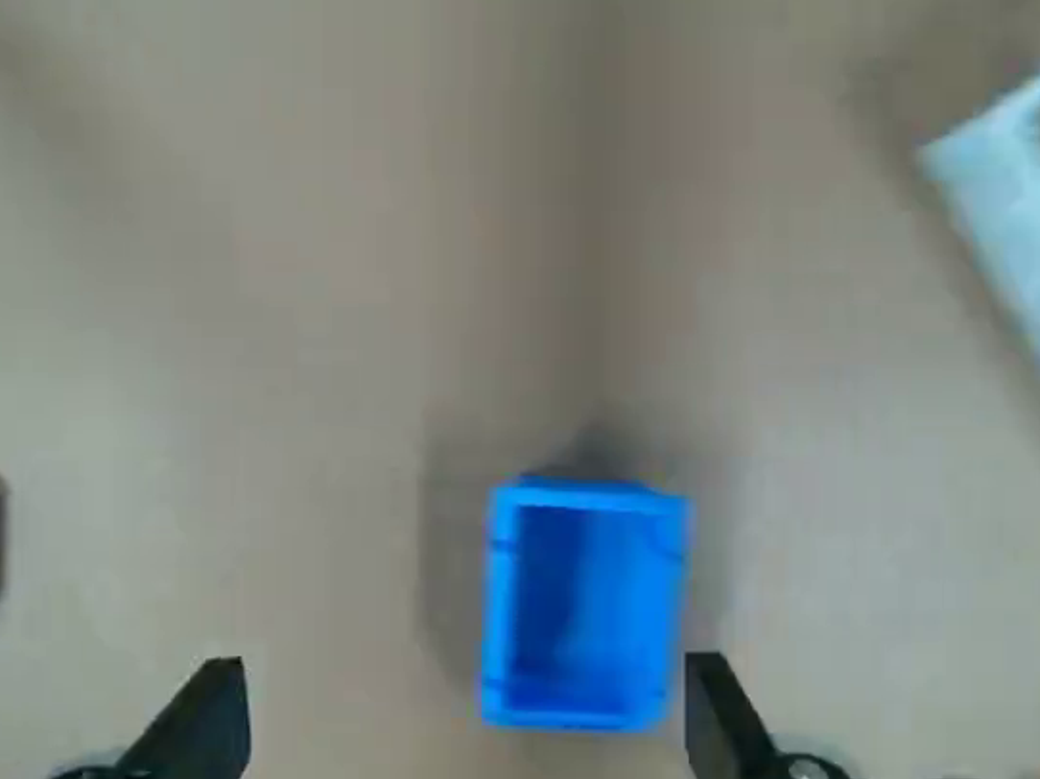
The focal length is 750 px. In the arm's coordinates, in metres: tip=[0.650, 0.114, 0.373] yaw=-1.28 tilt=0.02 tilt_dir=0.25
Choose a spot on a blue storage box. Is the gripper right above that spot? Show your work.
Blue storage box: pixel (586, 557)
Spot straight below the gripper: (504, 428)
Gap right in the image ~ 0.057 m
Gap up in the image ~ -0.093 m
Image right, in the arm's axes = (cos(yaw), sin(yaw)) = (cos(-1.28), sin(-1.28)) = (0.287, -0.958)
Image up, in the arm's axes = (-sin(yaw), cos(yaw)) = (0.958, 0.287)
Move = gap right * image right + gap up * image up = 0.057 * (0.287, -0.958) + (-0.093) * (0.958, 0.287) = (-0.073, -0.081) m
New position = tip + move = (0.650, 0.114) + (-0.073, -0.081) = (0.577, 0.033) m
Distance to move = sqrt((-0.073)**2 + (-0.081)**2) = 0.109 m
Lined up (within 0.02 m)? 0.109 >= 0.02, so no
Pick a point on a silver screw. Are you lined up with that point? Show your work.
Silver screw: pixel (808, 774)
Spot straight below the gripper: (504, 428)
Gap right in the image ~ 0.047 m
Gap up in the image ~ 0.011 m (measured in the arm's xy plane; from this camera angle, the point appears below the landing spot)
Image right, in the arm's axes = (cos(yaw), sin(yaw)) = (cos(-1.28), sin(-1.28)) = (0.287, -0.958)
Image up, in the arm's axes = (-sin(yaw), cos(yaw)) = (0.958, 0.287)
Move = gap right * image right + gap up * image up = 0.047 * (0.287, -0.958) + 0.011 * (0.958, 0.287) = (0.024, -0.042) m
New position = tip + move = (0.650, 0.114) + (0.024, -0.042) = (0.674, 0.072) m
Distance to move = sqrt(0.024**2 + (-0.042)**2) = 0.048 m
Lined up (within 0.02 m)? 0.048 >= 0.02, so no
